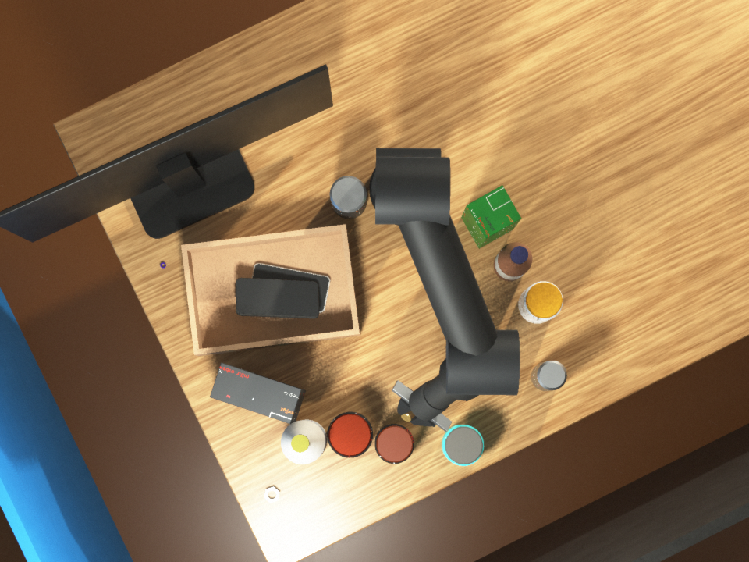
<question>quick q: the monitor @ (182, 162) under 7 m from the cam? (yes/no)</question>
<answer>Yes.</answer>
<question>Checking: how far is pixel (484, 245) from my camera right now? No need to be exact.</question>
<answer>3.3 m.</answer>
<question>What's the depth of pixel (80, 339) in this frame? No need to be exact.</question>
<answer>4.0 m.</answer>
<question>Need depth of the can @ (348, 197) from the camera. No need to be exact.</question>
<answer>3.2 m.</answer>
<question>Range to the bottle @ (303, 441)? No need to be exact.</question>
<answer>3.0 m.</answer>
